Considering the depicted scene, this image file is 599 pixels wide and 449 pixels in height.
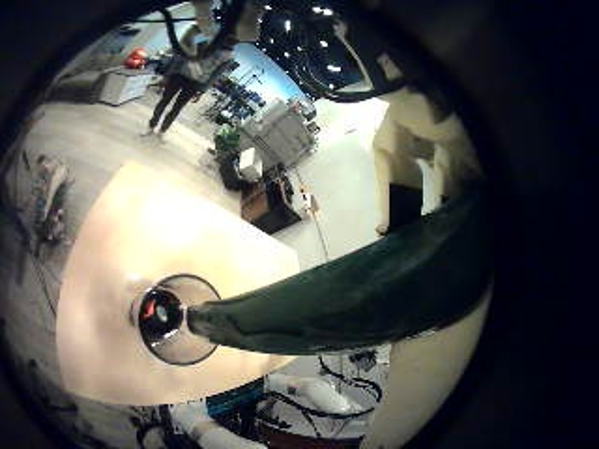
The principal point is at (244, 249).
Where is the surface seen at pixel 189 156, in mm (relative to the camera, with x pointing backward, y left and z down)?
(-1664, 751, -1304)

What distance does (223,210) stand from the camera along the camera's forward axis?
653 mm

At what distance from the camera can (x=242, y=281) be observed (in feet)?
1.928

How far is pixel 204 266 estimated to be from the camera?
483mm

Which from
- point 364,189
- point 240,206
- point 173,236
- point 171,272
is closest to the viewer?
point 171,272

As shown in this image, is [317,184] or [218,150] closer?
[317,184]

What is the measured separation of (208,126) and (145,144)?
187.0 cm

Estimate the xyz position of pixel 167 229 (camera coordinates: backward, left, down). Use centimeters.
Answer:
(-42.2, 24.9, -6.5)

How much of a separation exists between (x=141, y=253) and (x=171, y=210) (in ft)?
0.619

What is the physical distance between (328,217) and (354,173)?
723 millimetres

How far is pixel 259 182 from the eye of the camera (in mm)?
1977

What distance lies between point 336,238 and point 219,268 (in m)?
1.355

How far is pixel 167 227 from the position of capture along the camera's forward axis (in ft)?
1.391

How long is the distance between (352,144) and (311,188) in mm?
977

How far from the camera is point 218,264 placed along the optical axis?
52.7 cm

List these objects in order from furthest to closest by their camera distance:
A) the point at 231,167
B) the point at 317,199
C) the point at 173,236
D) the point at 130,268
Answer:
1. the point at 231,167
2. the point at 317,199
3. the point at 173,236
4. the point at 130,268

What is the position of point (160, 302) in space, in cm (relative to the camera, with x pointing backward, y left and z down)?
(-27.5, 18.8, 12.0)

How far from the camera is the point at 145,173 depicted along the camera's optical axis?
405 mm

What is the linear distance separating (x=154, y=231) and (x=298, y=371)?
1.705 metres

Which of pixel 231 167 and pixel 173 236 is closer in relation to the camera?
pixel 173 236

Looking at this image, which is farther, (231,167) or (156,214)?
(231,167)

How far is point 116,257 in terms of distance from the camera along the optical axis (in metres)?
0.287

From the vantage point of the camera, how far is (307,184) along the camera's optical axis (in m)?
1.826
